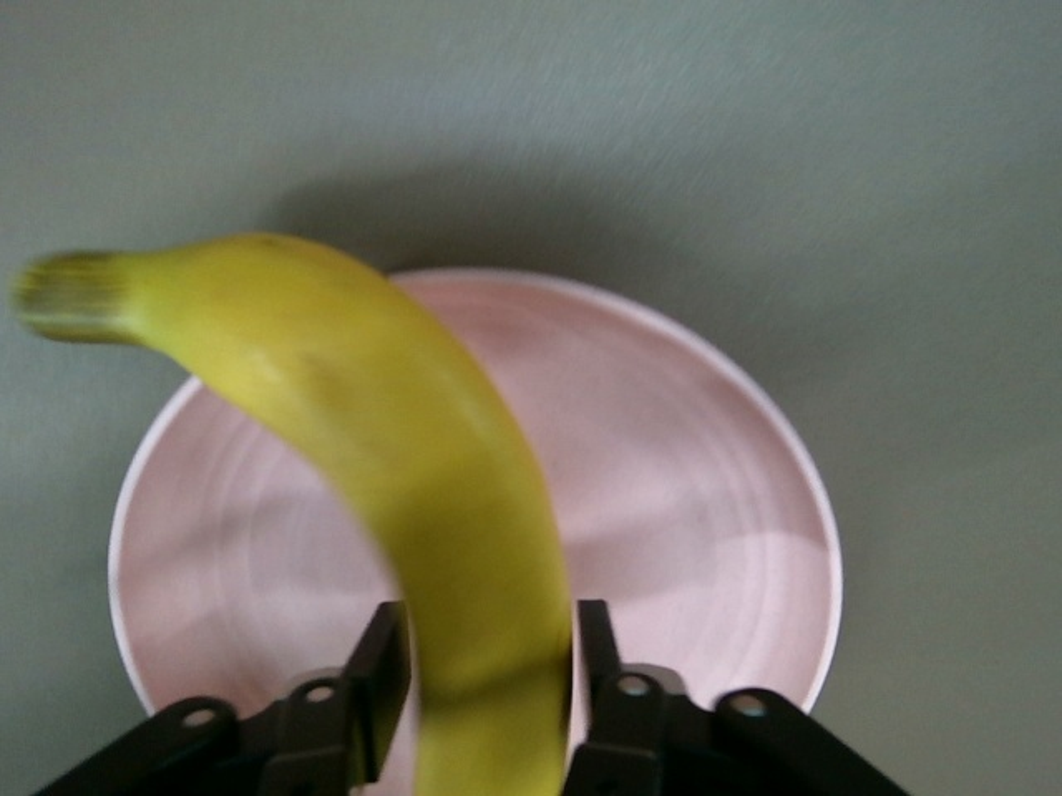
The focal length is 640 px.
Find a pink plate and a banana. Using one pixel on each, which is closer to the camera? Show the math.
Pink plate: at (249, 584), depth ≈ 18.9 cm
Banana: at (289, 327), depth ≈ 11.2 cm
Depths: 11.2 < 18.9
Closer to the camera: banana
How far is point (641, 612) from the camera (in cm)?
19.5
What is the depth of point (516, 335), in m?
0.166
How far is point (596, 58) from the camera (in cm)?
15.5
